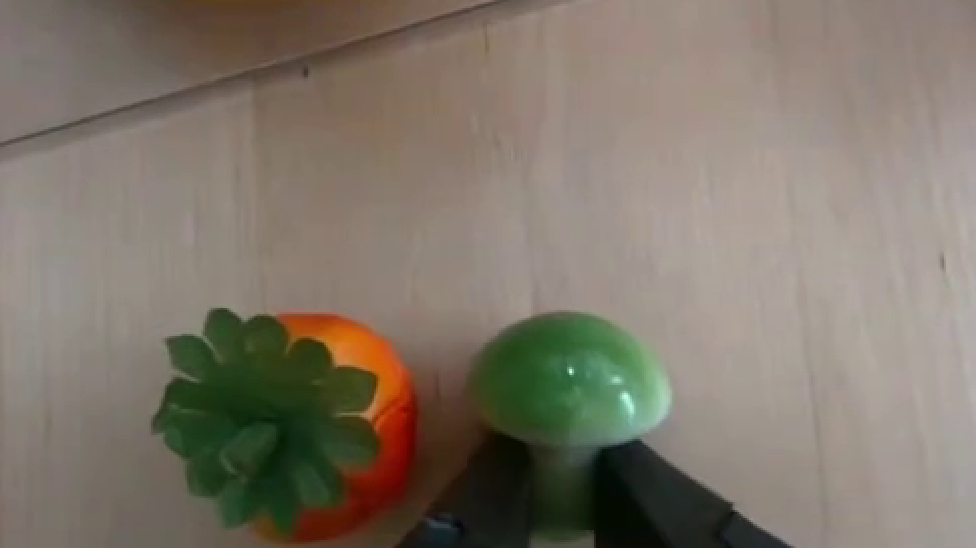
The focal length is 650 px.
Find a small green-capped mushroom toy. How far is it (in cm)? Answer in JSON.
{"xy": [567, 380], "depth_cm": 8.9}
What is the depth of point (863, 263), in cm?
11.3
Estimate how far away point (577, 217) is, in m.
0.113
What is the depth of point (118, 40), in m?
0.114
